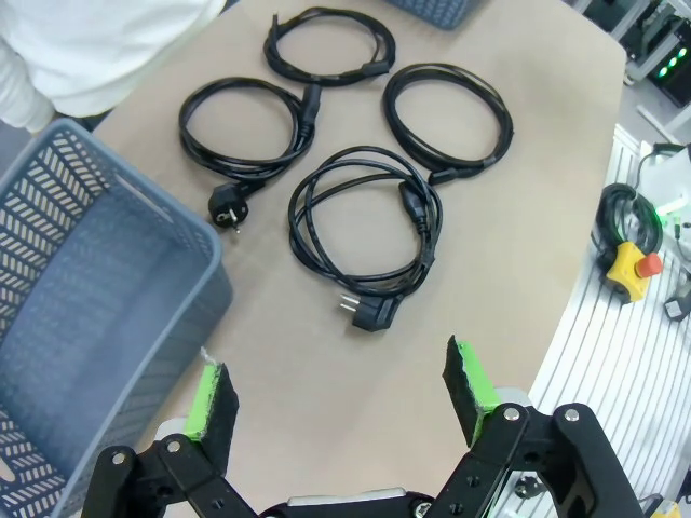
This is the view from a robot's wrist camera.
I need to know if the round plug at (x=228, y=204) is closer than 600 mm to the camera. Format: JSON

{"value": true}

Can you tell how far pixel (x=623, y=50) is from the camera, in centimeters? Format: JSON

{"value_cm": 59.1}

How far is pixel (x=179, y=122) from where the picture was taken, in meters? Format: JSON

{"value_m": 0.397}

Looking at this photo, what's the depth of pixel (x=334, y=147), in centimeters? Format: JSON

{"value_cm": 42.7}

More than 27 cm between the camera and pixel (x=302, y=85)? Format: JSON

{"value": true}

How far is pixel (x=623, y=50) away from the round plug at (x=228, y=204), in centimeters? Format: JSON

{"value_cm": 83.9}

